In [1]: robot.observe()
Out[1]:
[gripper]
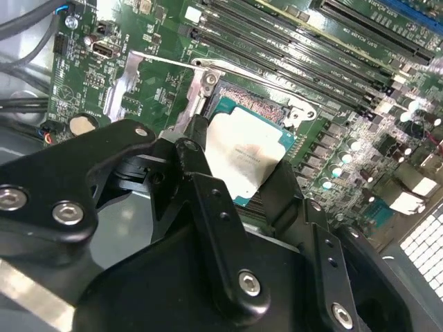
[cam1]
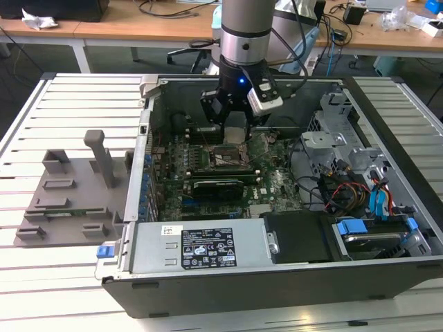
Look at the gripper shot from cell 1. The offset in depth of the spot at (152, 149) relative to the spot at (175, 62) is -91 mm.
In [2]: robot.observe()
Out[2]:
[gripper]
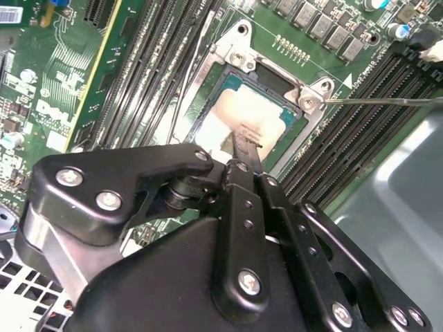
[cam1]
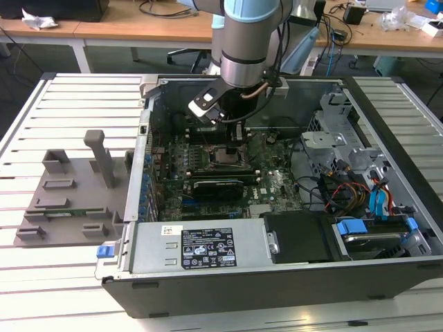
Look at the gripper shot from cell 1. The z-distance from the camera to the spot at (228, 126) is 138 mm.
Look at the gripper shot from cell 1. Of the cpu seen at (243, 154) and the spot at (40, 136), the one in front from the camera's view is the cpu seen at (243, 154).
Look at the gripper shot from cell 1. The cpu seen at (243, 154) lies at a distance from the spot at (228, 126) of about 18 mm.
